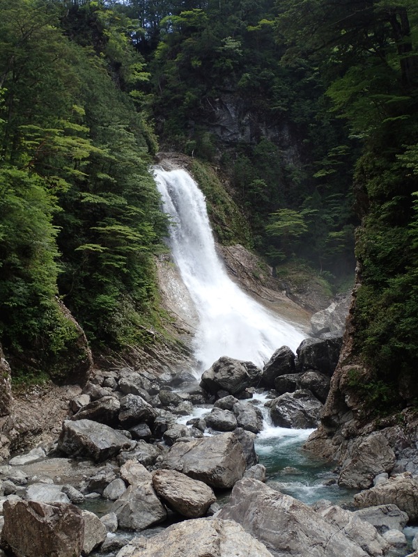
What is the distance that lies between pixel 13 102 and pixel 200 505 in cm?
1420

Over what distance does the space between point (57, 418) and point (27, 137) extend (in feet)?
31.2

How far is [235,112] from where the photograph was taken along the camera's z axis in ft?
129

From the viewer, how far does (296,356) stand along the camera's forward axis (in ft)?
56.2

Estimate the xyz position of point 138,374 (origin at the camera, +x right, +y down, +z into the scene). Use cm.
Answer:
(-256, 346, 1641)

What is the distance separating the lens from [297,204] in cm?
3703

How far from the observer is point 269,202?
3653cm

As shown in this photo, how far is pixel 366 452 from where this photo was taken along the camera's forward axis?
29.0ft

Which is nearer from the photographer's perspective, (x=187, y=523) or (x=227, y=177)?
(x=187, y=523)

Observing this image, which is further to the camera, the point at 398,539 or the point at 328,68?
the point at 328,68

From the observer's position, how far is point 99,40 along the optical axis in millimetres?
33031

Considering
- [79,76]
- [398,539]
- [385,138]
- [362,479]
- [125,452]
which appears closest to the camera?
[398,539]

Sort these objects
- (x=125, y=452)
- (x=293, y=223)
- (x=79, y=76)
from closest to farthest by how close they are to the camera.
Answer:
(x=125, y=452) → (x=79, y=76) → (x=293, y=223)

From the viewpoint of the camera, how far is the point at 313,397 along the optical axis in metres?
14.1

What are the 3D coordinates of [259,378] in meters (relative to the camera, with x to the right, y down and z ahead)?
(1.92, 3.80, 17.27)

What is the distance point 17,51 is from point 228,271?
671 inches

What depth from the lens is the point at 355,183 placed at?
15.5 metres

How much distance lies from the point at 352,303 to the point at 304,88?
33014 mm

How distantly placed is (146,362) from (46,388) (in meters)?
5.69

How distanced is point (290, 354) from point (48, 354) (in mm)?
8615

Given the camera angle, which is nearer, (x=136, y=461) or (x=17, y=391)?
(x=136, y=461)

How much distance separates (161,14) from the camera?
49.4m

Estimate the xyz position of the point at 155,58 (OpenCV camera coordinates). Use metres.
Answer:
(-5.01, -20.74, 42.69)
